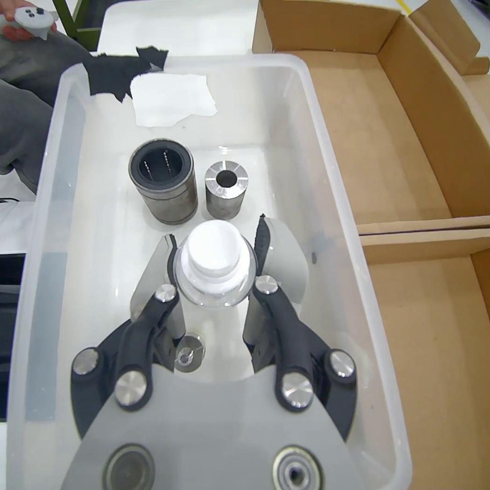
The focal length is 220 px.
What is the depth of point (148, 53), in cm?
16.7
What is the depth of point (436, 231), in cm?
16.9
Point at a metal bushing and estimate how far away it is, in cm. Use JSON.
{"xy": [227, 190], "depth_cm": 19.1}
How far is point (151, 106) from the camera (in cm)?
20.5
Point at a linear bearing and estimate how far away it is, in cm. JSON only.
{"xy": [164, 186], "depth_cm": 17.1}
